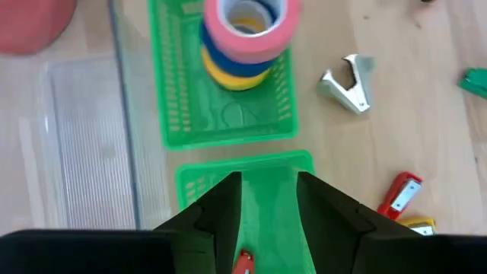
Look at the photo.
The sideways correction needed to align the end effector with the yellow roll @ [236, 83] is 1.9 centimeters left.
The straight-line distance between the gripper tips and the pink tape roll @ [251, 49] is 9.4 centimeters.
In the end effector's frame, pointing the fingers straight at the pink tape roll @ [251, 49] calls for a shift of 0.7 centimeters left and 5.6 centimeters up.
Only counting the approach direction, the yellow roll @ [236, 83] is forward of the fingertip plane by 12.0 centimeters.
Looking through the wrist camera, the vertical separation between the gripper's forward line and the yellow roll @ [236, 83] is 2.8 centimeters up.
